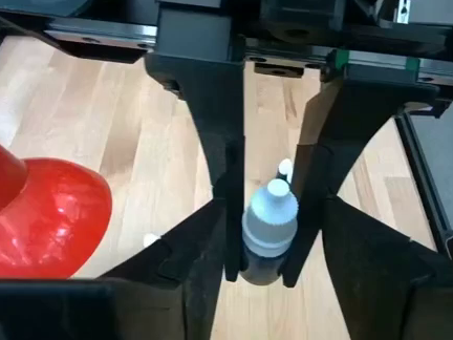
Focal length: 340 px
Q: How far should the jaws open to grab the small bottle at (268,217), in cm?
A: Around 1.8 centimeters across.
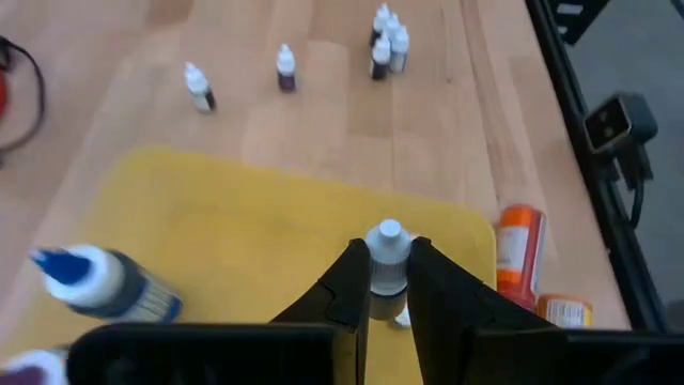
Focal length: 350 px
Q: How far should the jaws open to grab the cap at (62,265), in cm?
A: Around 1.3 centimeters across.
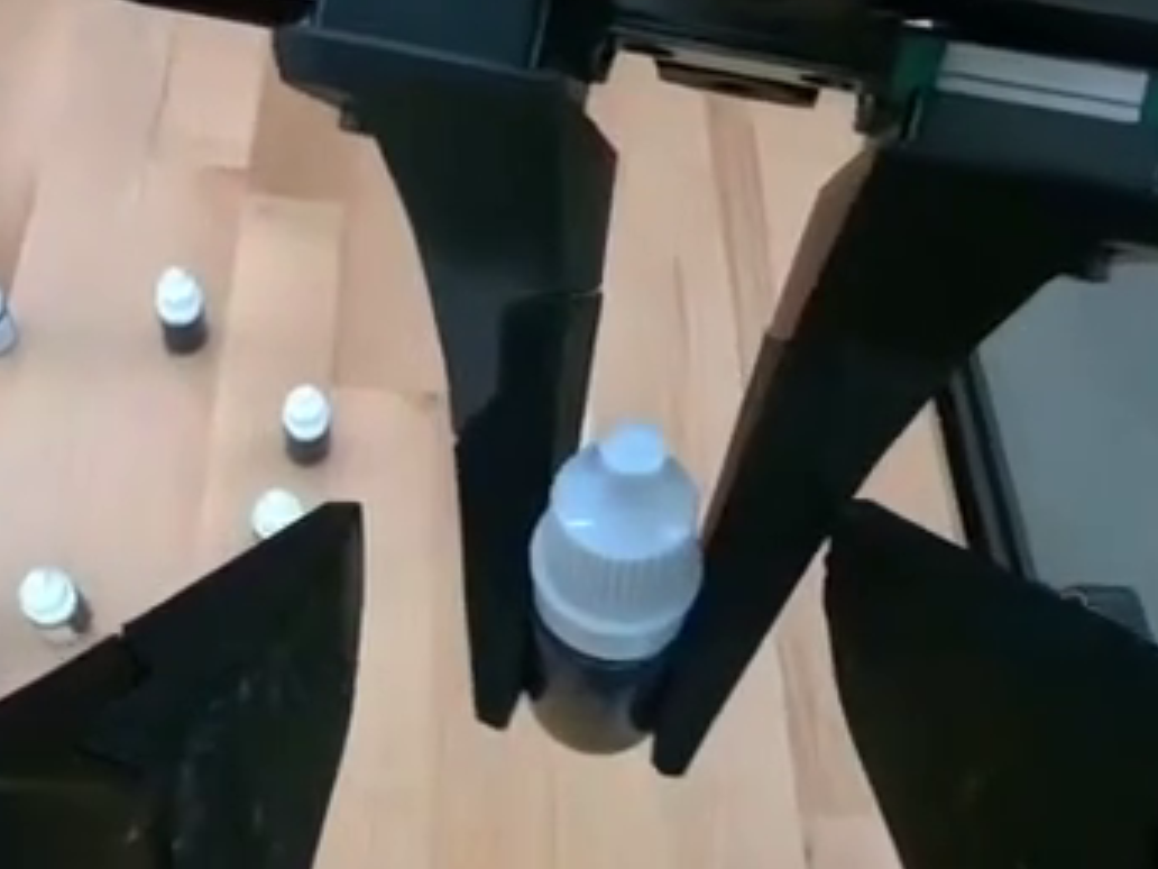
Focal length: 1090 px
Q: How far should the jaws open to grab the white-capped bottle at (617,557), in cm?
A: Around 1.7 centimeters across.
